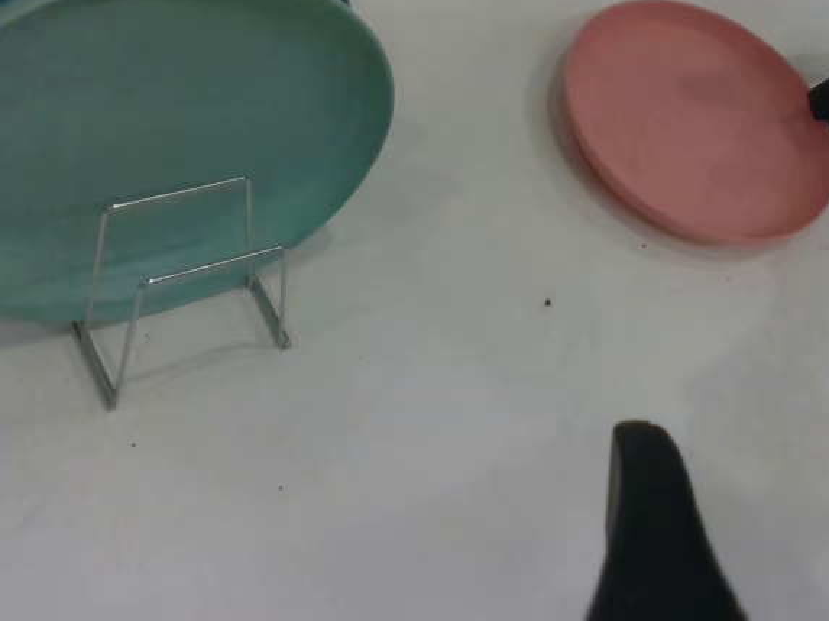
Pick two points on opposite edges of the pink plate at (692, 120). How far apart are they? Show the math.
Actual span: about 19.8 cm
Edge pixels: (574, 42), (823, 208)
Apparent span = sqrt((823 - 574)^2 + (208 - 42)^2) = 299 px
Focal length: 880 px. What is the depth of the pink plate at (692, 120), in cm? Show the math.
Distance = focal length * actual span / apparent span = 880 * 19.8 / 299 = 58.3 cm
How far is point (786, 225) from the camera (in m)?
0.58
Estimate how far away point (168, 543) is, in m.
0.38
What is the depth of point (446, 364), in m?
0.46
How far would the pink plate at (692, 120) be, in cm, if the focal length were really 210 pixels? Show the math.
Distance = focal length * actual span / apparent span = 210 * 19.8 / 299 = 13.9 cm
